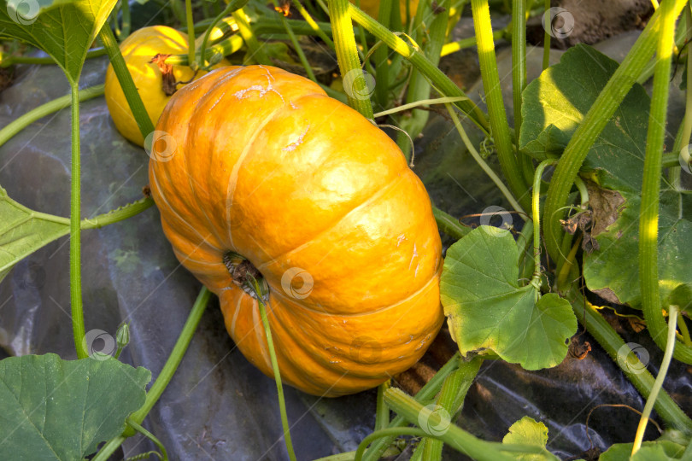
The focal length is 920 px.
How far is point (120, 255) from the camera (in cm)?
106.3
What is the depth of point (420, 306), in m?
0.873
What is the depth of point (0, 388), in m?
0.809
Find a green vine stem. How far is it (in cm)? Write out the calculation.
Location: (75, 232)
Edges: (75, 84), (78, 358)
Size in the image = √((78 − 75)² + (358 − 84)²) = 274 px
Actual size ≈ 25.9 cm
Depth = focal length × actual size / size in the image = 920 × 25.9 / 274 = 87.0 cm
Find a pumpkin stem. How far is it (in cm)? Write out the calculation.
Location: (245, 275)
Edges: (225, 253), (268, 299)
Size in the image = √((268 − 225)² + (299 − 253)²) = 63 px
Actual size ≈ 6.4 cm
Depth = focal length × actual size / size in the image = 920 × 6.4 / 63 = 93.5 cm
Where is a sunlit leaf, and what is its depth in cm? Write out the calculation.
Location: (501, 304)
Edges: (450, 248), (556, 364)
Size in the image = √((556 − 450)² + (364 − 248)²) = 157 px
Actual size ≈ 14.2 cm
Depth = focal length × actual size / size in the image = 920 × 14.2 / 157 = 83.2 cm
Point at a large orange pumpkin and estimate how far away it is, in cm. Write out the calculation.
Location: (301, 227)
Edges: (196, 81), (406, 368)
Size in the image = √((406 − 196)² + (368 − 81)²) = 356 px
Actual size ≈ 33.2 cm
Depth = focal length × actual size / size in the image = 920 × 33.2 / 356 = 85.8 cm
